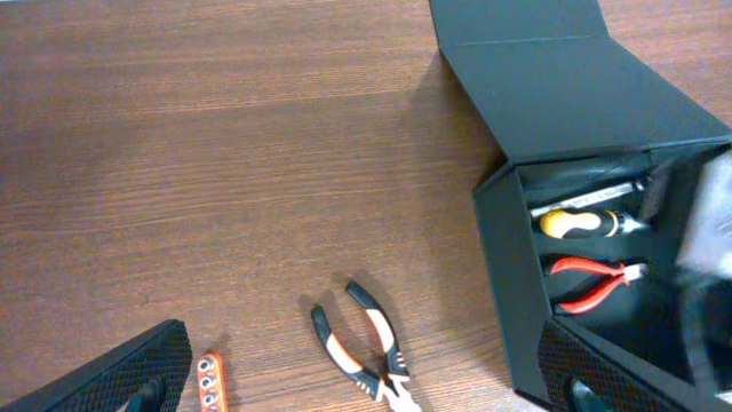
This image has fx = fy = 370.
quick check: the bit holder located at <209, 387> left or right of the tool tip Answer: left
Quick check: fingertips to the bit holder located at <209, 387>, along the approach axis, how far? Give it in cm. Answer: 12.7
What's the approach-axis offset to the orange-and-black pliers located at <383, 334> from the fingertips? Give it in cm. Answer: 15.8
